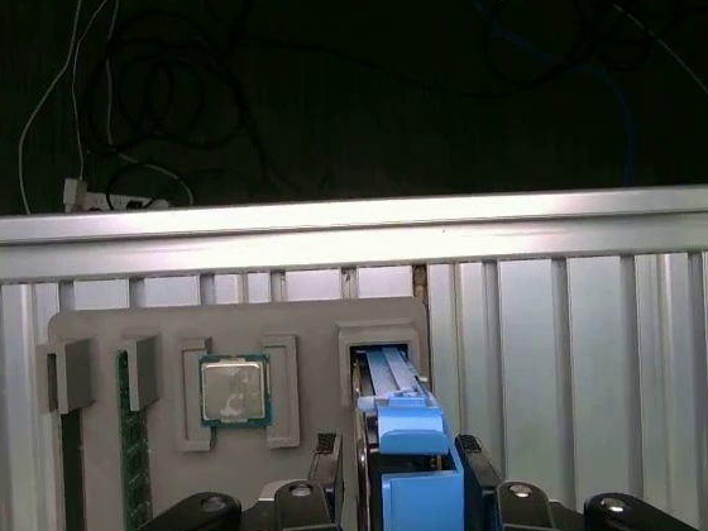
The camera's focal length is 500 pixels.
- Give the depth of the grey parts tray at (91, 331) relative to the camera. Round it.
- ~28 cm.
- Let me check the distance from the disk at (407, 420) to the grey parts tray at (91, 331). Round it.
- ~21 cm.
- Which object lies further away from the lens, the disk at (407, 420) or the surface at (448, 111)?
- The surface at (448, 111).
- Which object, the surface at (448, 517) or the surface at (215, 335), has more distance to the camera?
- The surface at (215, 335).
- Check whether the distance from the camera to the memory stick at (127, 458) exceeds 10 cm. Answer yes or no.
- Yes.
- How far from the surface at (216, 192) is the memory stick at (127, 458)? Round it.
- ~93 cm.
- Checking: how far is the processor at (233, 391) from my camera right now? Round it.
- ~26 cm.
